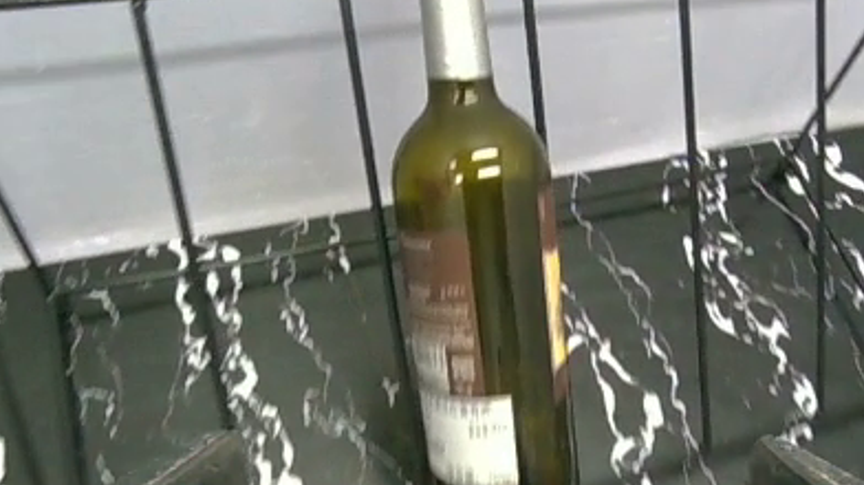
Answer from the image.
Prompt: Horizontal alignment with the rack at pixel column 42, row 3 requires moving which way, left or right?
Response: left

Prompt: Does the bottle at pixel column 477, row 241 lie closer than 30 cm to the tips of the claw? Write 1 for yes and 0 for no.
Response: 1

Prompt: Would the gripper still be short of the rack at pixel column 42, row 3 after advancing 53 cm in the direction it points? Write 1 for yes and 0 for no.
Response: 0

